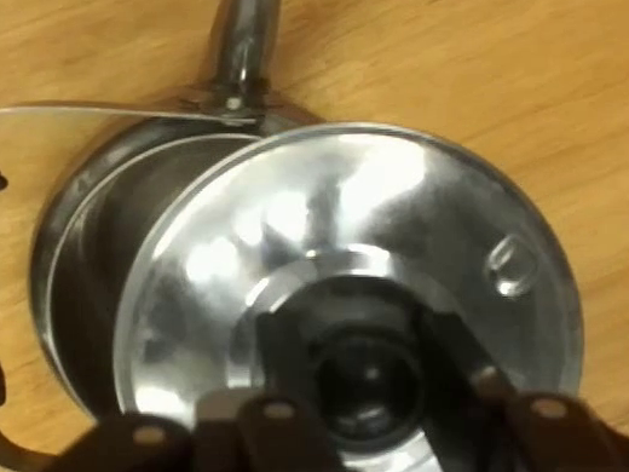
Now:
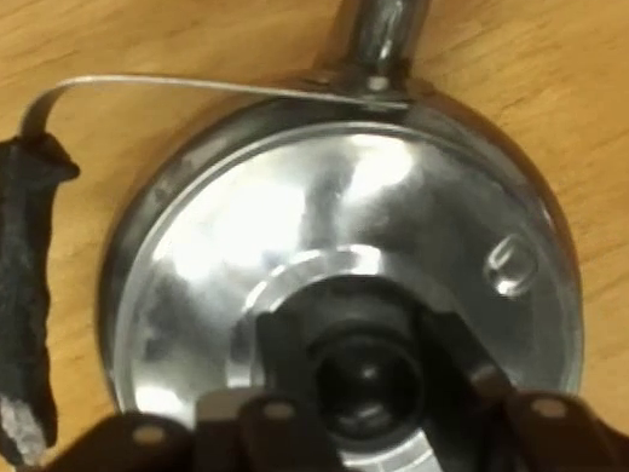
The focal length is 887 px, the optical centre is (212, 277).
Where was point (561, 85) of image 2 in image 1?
[389, 112]
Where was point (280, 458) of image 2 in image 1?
on the gripper
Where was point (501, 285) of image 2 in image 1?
moved
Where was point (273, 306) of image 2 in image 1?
moved
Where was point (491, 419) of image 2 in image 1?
on the gripper
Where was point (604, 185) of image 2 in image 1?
hidden
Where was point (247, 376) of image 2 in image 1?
moved
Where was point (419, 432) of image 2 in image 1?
moved
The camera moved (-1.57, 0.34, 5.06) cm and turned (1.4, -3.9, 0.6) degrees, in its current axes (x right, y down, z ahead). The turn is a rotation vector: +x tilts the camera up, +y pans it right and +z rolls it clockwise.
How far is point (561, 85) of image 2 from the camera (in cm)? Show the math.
Match in image 1: (389, 112)
Lens distortion: small
Without the rotation = (389, 112) rotated by (-1.4, 3.9, -0.6) degrees = (450, 130)
Disparity in x = 450 − 561 = -111 px
Pixels from centre = 450 − 212 = 238 px
Depth = (focal length × move right − pixels from centre × move ahead) ÷ disparity = (887 × (-1.57) − 238 × 5.06) ÷ (-111) = (-1392.59 − 1204.28) ÷ (-111) = -2596.87 ÷ (-111) = 23.4 cm
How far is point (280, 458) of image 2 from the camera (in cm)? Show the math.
Match in image 1: it moves with the camera, so can't triangulate
Estimated depth ≈ 11.2 cm
